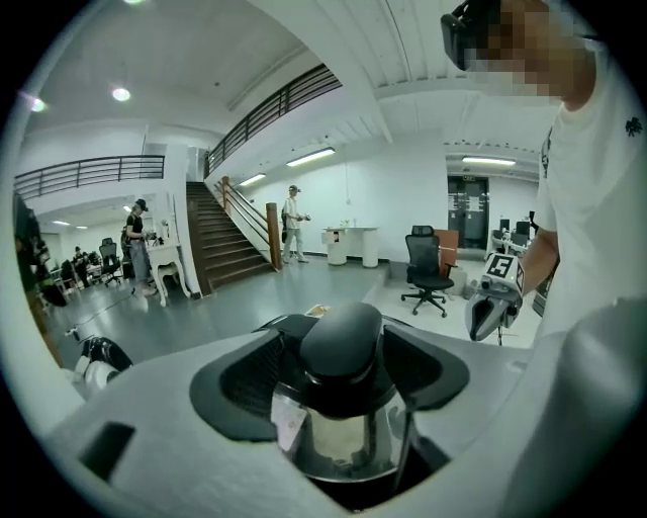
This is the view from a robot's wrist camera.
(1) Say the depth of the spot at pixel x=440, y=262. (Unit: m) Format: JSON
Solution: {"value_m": 2.209}
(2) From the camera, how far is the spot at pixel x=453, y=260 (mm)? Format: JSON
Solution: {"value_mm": 2119}
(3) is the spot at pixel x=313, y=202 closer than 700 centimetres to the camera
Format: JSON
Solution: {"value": true}
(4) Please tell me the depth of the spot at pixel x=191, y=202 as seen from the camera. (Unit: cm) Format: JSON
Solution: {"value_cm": 153.6}
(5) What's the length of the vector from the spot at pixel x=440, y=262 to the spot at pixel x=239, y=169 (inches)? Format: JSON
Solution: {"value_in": 211.4}
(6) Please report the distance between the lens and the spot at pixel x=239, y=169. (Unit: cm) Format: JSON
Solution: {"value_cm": 369.7}
